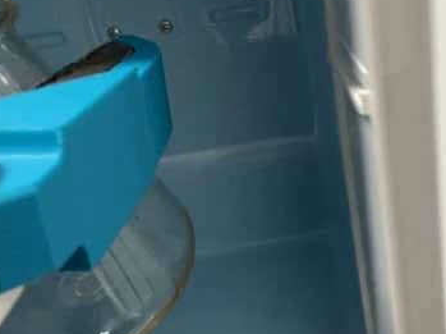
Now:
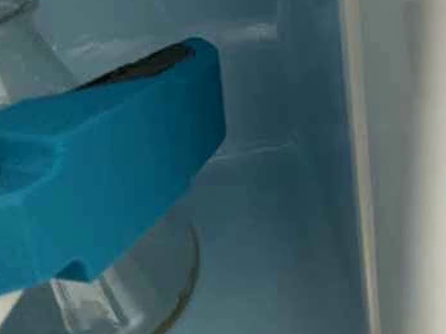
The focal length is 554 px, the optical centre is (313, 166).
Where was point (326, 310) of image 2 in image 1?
out of view
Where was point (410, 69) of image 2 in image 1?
[363, 193]
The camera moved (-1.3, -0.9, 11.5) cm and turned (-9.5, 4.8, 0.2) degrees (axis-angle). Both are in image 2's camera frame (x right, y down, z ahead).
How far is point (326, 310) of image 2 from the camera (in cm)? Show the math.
Match in image 1: out of view, so can't triangulate
Depth by eye ≈ 18.8 cm
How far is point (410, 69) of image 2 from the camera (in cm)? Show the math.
Match in image 1: (363, 193)
Lens distortion: small
Without the rotation = (363, 193) rotated by (9.5, -4.8, -0.2) degrees = (316, 101)
Shift in x = 316 - 410 = -94 px
Pixels from centre = 316 - 313 = 3 px
Depth = (focal length × move right - pixels from centre × move ahead) / shift = (554 × (-1.3) - 3 × 11.5) / (-94) = (-720.2 - 34.5) / (-94) = -754.7 / (-94) = 8.0 cm
